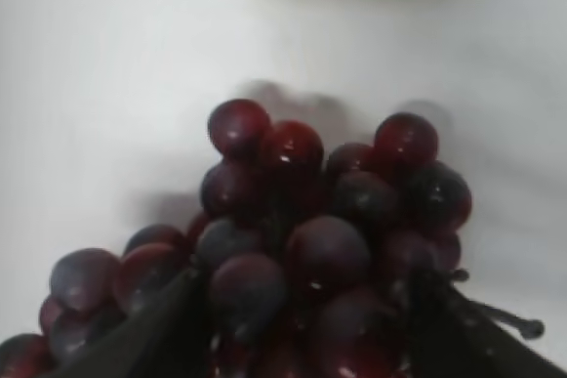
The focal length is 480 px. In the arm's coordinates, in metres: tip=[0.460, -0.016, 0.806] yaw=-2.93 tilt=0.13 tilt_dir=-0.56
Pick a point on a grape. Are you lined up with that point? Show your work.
Grape: at (307, 231)
Going straight down, the gripper lands at: (309, 307)
Gap right in the image ≈ -0.001 m
Gap up in the image ≈ 0.021 m
Image right, in the arm's axes = (cos(yaw), sin(yaw)) = (cos(-2.93), sin(-2.93)) = (-0.978, -0.210)
Image up, in the arm's axes = (-sin(yaw), cos(yaw)) = (0.210, -0.978)
Move = gap right * image right + gap up * image up = -0.001 * (-0.978, -0.210) + 0.021 * (0.210, -0.978) = (0.005, -0.020) m
New position = tip + move = (0.460, -0.016) + (0.005, -0.020) = (0.465, -0.036) m
Length of the move = sqrt(0.005^2 + (-0.020)^2) = 0.021 m
Lined up (within 0.02 m)? 0.021 >= 0.02, so no
